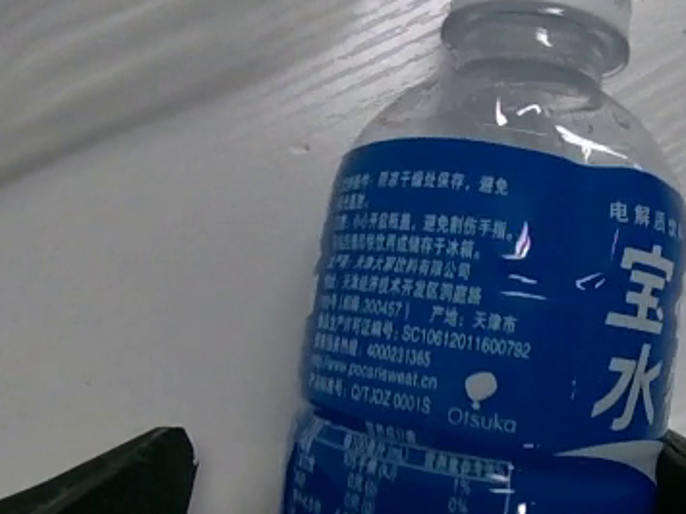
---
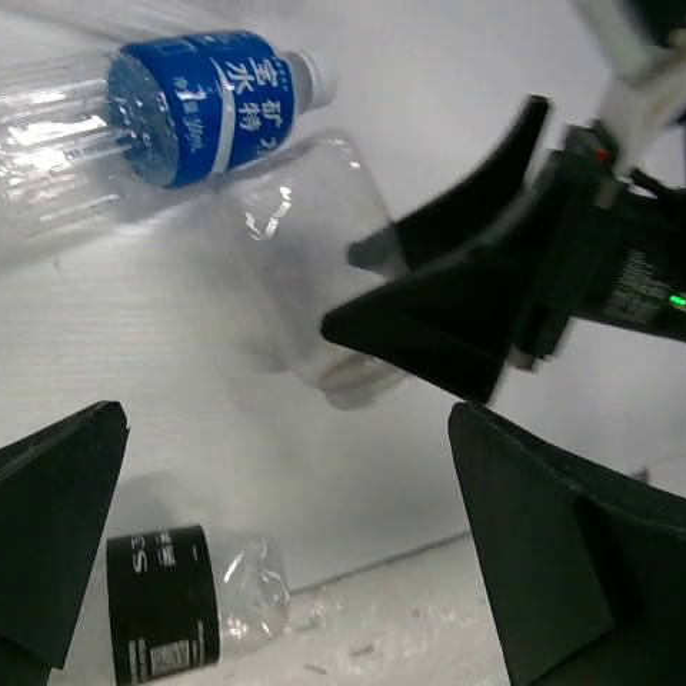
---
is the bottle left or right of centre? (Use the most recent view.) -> left
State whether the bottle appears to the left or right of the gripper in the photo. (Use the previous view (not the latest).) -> right
